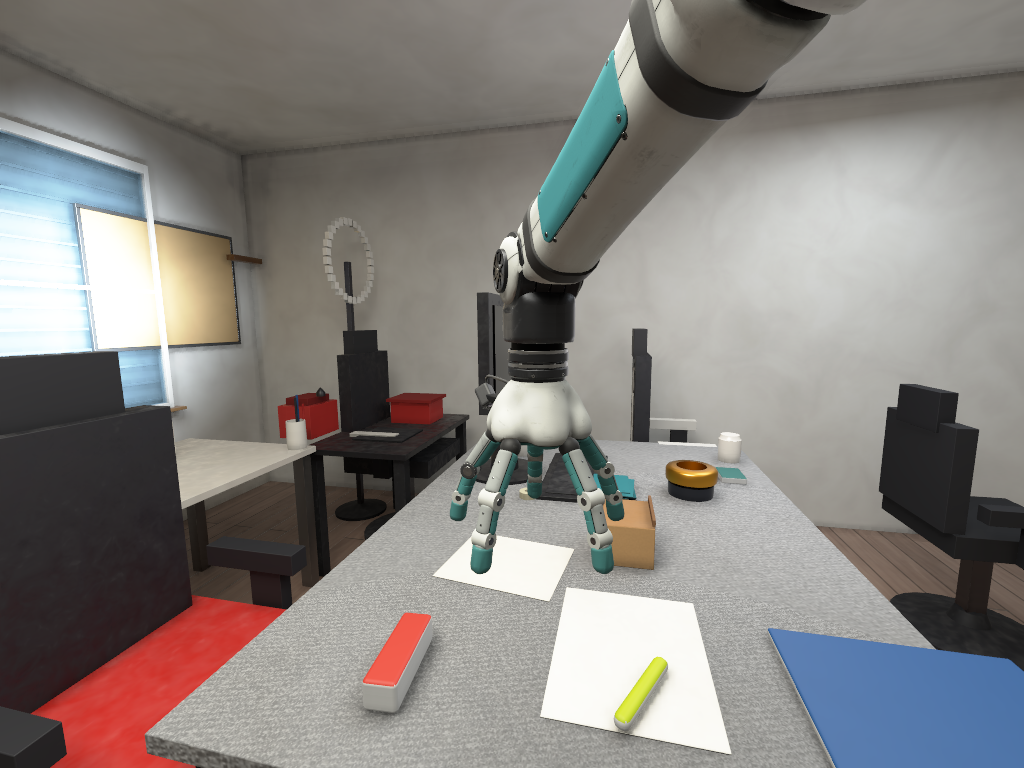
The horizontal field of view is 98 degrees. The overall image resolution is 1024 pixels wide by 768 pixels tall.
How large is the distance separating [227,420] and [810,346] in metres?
4.209

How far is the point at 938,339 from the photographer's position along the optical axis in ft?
8.867

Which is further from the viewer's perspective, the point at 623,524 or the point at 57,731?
the point at 623,524

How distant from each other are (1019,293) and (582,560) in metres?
3.229

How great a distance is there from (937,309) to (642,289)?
67.24 inches

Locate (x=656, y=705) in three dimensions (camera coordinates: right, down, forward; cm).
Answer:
(23.5, 52.2, 73.0)

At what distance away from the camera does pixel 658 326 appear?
304.9 cm

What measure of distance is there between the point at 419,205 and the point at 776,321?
8.476 ft

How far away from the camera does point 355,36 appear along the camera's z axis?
83.18 inches

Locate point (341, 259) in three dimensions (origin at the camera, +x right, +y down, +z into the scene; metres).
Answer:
(-1.330, -0.971, 3.505)

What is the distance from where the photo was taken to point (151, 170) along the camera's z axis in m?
2.899

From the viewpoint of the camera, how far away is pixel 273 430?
12.669 feet

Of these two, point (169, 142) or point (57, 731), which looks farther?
point (169, 142)

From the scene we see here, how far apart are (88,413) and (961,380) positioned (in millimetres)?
4041

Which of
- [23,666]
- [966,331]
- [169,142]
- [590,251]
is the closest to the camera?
[590,251]

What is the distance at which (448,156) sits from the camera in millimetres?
3212

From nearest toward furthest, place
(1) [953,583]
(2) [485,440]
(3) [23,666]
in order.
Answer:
(2) [485,440] < (3) [23,666] < (1) [953,583]

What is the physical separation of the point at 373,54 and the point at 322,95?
586mm

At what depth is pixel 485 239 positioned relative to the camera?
323.2 centimetres

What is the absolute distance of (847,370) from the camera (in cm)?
283.2

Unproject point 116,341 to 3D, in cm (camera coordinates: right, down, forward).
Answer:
(-236.5, -25.4, 268.6)

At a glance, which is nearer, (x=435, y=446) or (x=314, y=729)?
(x=314, y=729)

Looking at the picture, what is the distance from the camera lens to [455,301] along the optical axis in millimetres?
3344
